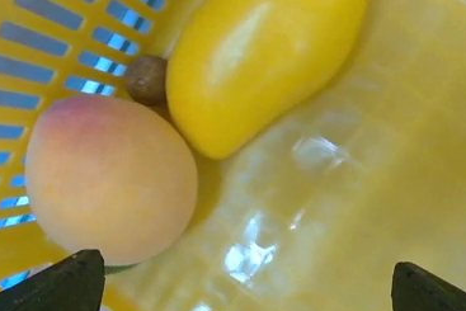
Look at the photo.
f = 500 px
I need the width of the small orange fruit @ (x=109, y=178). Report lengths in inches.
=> 3.1 in.
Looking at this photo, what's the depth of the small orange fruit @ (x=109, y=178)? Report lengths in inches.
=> 8.4 in.
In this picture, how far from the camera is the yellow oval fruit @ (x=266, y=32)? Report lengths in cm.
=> 21.2 cm.
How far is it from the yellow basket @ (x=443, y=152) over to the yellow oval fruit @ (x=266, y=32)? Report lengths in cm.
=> 11.3 cm.
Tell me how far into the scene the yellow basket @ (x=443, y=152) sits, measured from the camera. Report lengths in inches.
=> 10.1 in.
